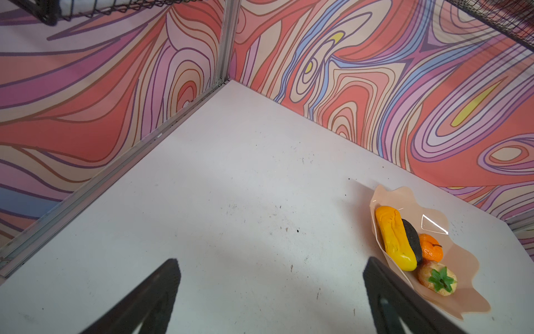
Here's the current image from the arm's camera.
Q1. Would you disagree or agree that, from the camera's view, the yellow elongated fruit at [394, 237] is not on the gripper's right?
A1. disagree

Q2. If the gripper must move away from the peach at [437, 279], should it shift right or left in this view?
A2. left

